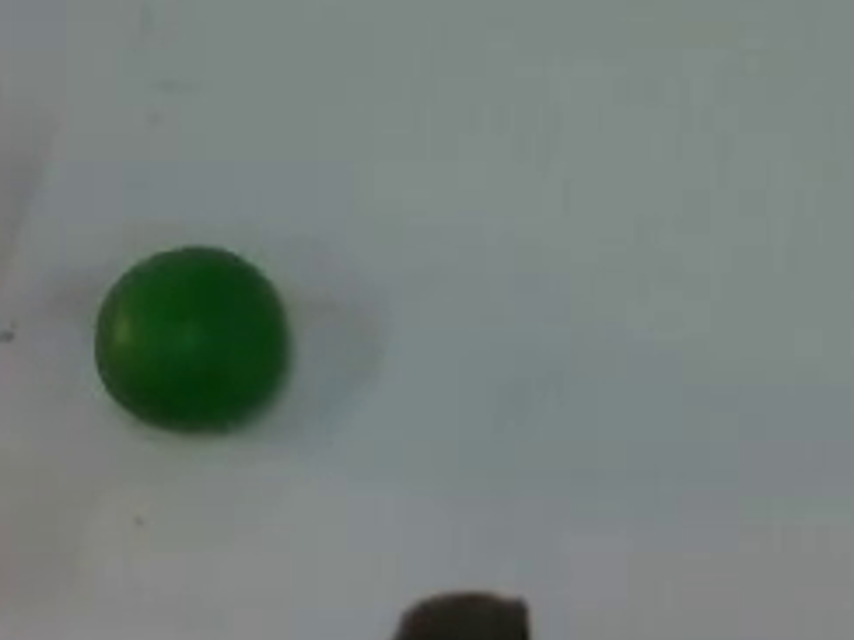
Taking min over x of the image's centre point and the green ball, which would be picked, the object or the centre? the object
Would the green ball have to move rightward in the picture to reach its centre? yes
